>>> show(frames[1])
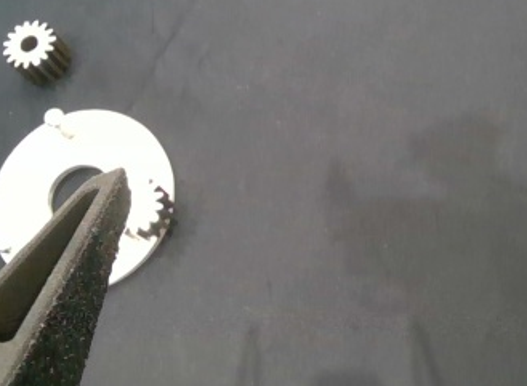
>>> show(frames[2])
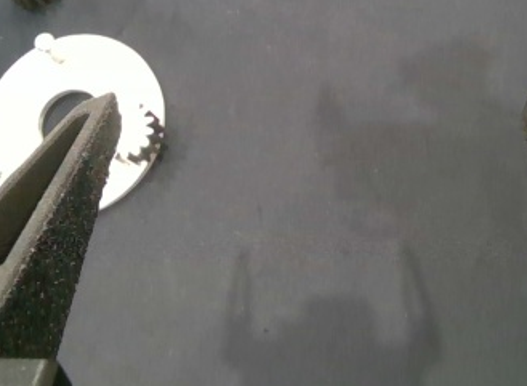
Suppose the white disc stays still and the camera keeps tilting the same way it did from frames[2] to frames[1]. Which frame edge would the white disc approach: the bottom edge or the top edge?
The bottom edge.
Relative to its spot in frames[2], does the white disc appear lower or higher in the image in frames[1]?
Lower.
